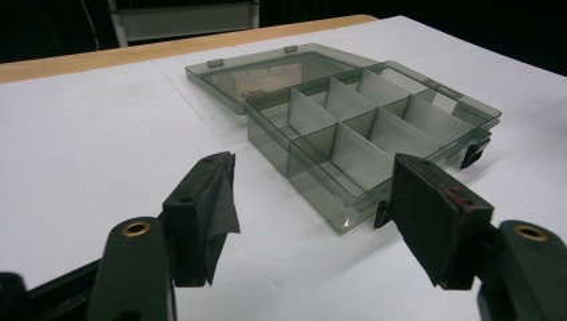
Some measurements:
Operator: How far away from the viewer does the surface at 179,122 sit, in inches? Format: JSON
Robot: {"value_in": 11.0}
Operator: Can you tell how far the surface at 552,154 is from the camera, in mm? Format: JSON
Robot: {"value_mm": 296}
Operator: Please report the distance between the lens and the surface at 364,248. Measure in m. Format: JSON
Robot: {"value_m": 0.194}
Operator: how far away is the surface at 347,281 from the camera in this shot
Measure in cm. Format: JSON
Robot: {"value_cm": 17.5}
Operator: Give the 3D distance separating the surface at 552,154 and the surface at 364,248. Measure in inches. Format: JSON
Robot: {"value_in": 9.9}
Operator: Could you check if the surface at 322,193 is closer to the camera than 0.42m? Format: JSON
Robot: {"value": true}
